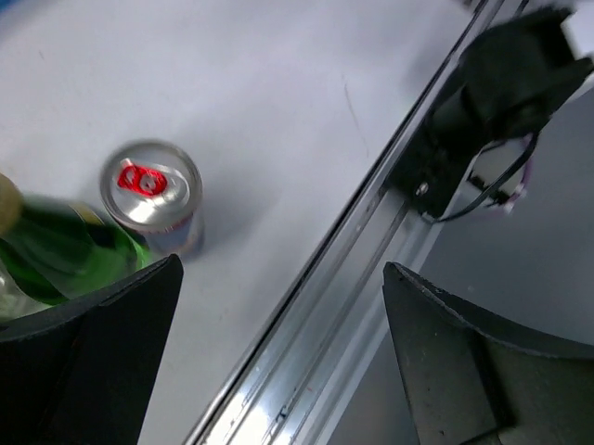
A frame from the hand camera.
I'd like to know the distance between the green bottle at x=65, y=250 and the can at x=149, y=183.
5.8 cm.

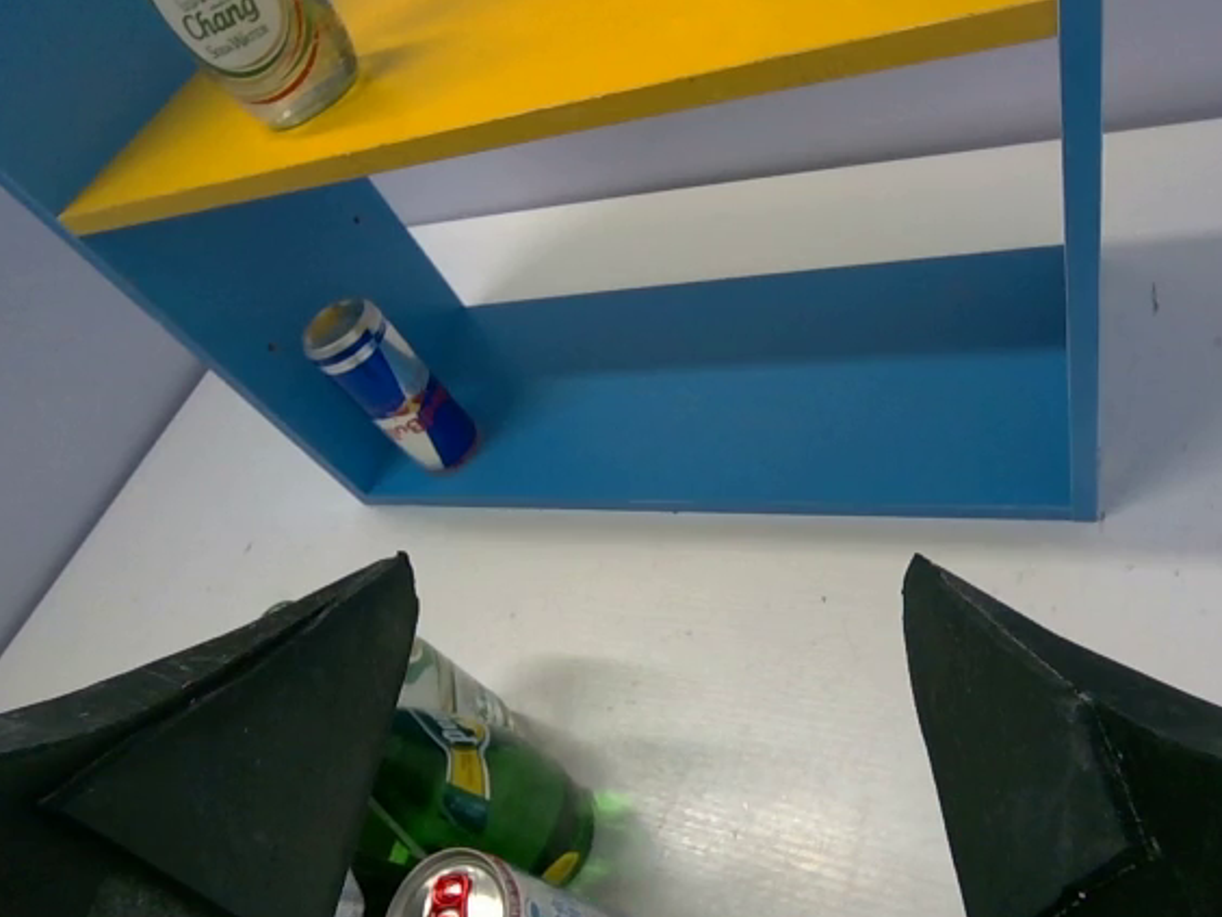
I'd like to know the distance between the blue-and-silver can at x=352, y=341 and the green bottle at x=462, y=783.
29.5 cm.

